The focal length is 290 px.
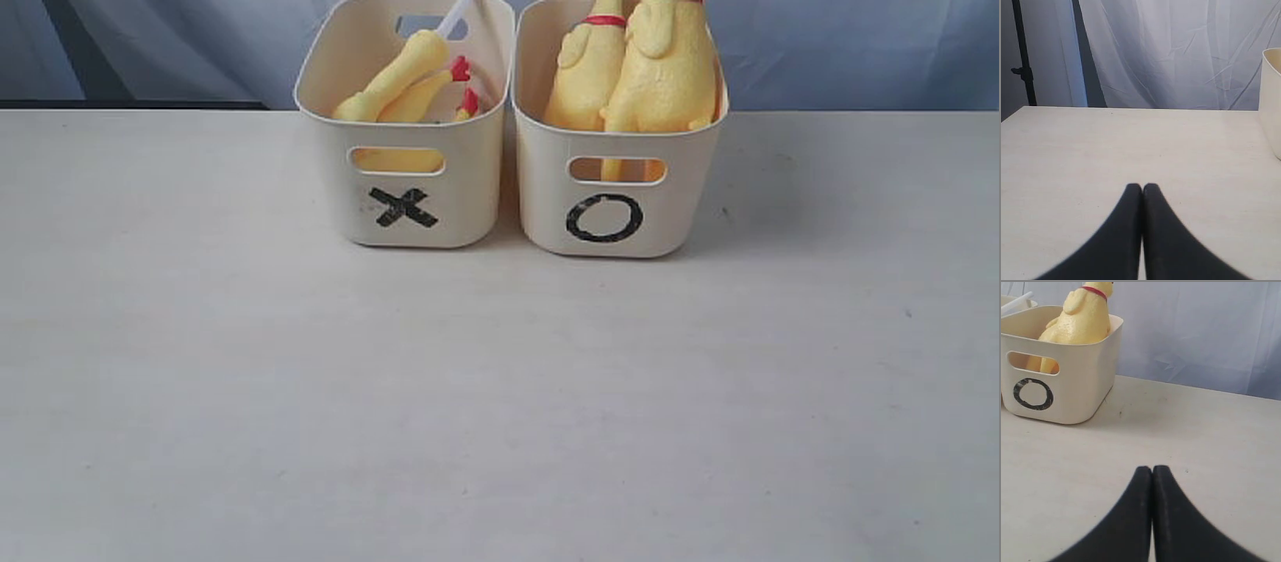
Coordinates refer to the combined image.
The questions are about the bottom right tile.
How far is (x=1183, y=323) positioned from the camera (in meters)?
0.72

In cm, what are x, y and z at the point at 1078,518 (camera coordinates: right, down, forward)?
(-7.1, 10.9, 33.5)

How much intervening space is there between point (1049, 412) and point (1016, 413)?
60mm

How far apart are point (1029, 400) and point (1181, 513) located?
435 mm

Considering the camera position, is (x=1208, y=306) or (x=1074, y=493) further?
(x=1208, y=306)

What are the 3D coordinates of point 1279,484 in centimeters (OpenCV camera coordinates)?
(20.3, 9.2, 42.2)

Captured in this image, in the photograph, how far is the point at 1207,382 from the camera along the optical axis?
0.79m

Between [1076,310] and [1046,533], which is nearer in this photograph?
[1046,533]

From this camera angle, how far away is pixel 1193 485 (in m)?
0.40

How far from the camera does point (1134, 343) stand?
2.513ft

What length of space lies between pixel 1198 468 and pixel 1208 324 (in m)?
0.42

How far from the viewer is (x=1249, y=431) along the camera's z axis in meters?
0.54

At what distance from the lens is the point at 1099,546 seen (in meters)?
0.07

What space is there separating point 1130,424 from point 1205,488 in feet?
0.60

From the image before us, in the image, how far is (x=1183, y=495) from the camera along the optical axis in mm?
92

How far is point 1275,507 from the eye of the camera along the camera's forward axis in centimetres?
38.3

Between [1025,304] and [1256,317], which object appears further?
[1256,317]
